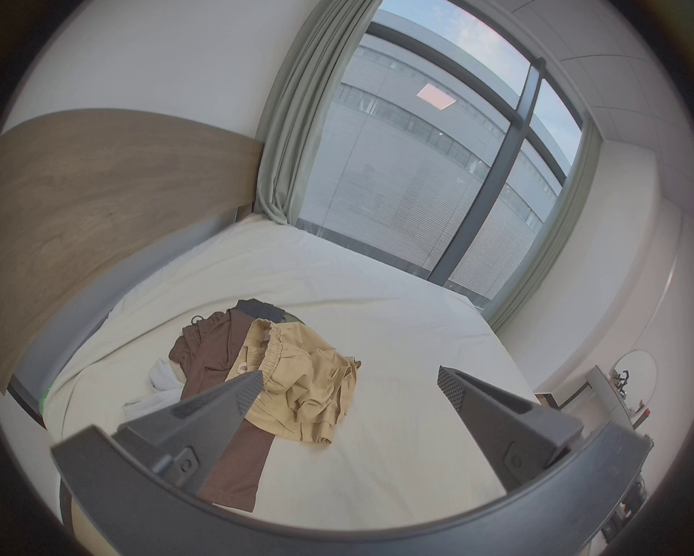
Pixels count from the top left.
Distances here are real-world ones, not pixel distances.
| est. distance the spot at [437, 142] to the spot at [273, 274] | 139.1 cm. |
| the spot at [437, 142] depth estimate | 107.8 cm. |
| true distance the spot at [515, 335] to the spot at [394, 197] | 189.0 cm. |
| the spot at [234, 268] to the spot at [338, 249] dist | 72.0 cm. |
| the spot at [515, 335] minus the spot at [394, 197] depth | 24.0 cm. |
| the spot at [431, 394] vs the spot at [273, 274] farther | The spot at [273, 274]. |
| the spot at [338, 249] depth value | 124.4 cm. |
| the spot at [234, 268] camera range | 64.5 cm. |
